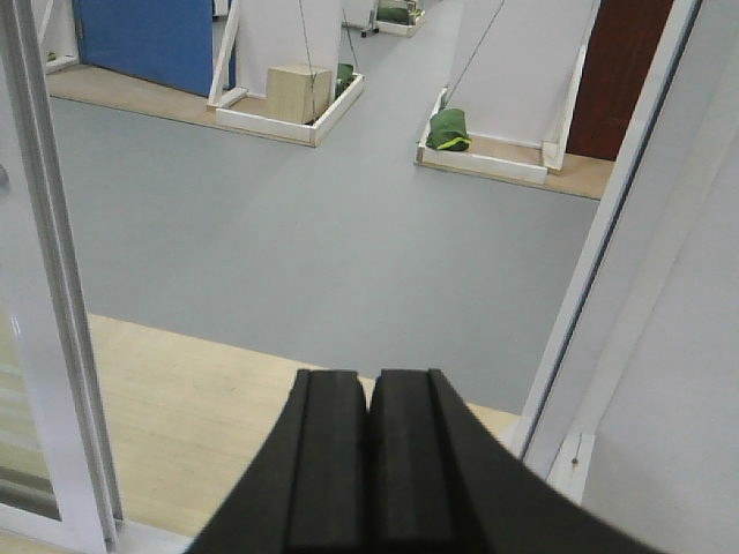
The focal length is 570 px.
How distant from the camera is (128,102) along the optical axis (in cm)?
295.5

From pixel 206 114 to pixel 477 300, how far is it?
6.023 ft

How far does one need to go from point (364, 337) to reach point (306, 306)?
0.696 feet

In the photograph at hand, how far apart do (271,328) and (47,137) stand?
1.036m

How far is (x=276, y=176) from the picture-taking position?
2448 mm

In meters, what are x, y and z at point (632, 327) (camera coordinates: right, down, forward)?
(0.256, 0.066, 0.558)

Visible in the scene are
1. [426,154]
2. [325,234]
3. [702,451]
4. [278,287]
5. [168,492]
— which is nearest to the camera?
[702,451]

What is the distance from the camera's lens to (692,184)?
475mm

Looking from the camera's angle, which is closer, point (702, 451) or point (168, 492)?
point (702, 451)

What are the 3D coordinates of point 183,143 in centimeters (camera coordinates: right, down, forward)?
(-85.1, -53.3, 264.4)

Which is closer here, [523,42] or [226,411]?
[226,411]

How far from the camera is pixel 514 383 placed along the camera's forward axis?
1.514m

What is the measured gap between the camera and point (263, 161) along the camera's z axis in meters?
2.574

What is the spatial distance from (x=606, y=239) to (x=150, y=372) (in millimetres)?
1199

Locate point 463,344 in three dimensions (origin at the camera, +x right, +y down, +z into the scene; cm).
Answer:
(27.3, 24.4, 163.0)

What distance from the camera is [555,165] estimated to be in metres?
2.758

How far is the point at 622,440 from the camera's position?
625mm

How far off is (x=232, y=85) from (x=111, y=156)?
96.8 cm

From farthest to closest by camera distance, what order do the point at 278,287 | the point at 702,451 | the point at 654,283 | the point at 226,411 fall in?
the point at 278,287 → the point at 226,411 → the point at 702,451 → the point at 654,283

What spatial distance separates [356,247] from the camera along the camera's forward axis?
6.616ft

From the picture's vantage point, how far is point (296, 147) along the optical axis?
2.741 metres

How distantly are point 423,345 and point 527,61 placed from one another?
1.886 meters

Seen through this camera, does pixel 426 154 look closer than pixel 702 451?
No
